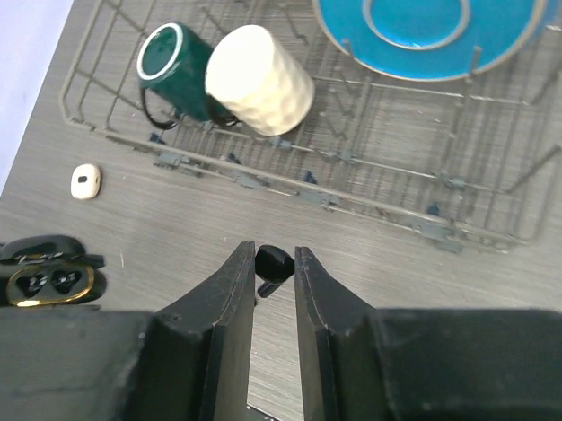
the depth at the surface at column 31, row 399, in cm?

Around 2.9 centimeters.

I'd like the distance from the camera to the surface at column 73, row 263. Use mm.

Around 212 millimeters.

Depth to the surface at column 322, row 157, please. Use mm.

Around 424 millimeters.

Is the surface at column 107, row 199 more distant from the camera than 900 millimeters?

No.

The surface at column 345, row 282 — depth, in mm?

Around 389 millimeters.

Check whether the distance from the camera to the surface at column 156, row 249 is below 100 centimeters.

Yes.

